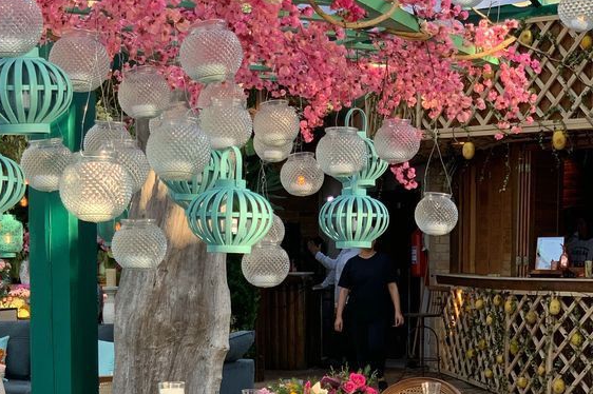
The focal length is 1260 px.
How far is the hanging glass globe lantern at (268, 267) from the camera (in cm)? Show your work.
Endpoints: (241, 264), (290, 264)
Physical size ~ 15.3 cm
Apparent size = 290 - 241 = 49 px
Depth = focal length * physical size / apparent size = 1260 * 15.3 / 49 = 393.4 cm
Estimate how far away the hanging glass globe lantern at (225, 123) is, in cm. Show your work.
Endpoints: (200, 123), (252, 123)
Physical size ~ 13.6 cm
Apparent size = 252 - 200 = 52 px
Depth = focal length * physical size / apparent size = 1260 * 13.6 / 52 = 329.5 cm
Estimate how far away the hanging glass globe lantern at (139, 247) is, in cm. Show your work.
Endpoints: (111, 244), (167, 244)
Physical size ~ 15.3 cm
Apparent size = 167 - 111 = 56 px
Depth = focal length * physical size / apparent size = 1260 * 15.3 / 56 = 344.2 cm
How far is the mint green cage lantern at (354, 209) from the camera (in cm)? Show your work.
Endpoints: (327, 199), (371, 243)
Physical size ~ 20.8 cm
Apparent size = sqrt((371 - 327)**2 + (243 - 199)**2) = 62 px
Depth = focal length * physical size / apparent size = 1260 * 20.8 / 62 = 422.7 cm
